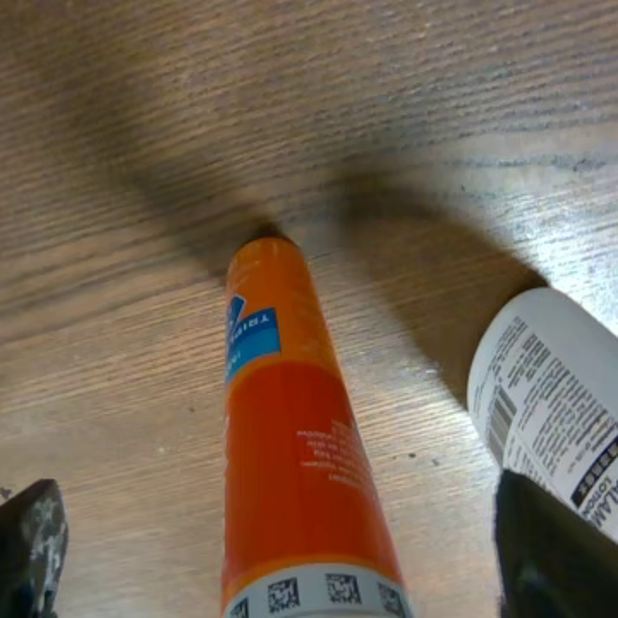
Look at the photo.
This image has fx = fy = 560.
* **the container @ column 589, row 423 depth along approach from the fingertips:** 4.5 cm
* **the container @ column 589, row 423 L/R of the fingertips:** Right
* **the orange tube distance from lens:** 7.2 cm
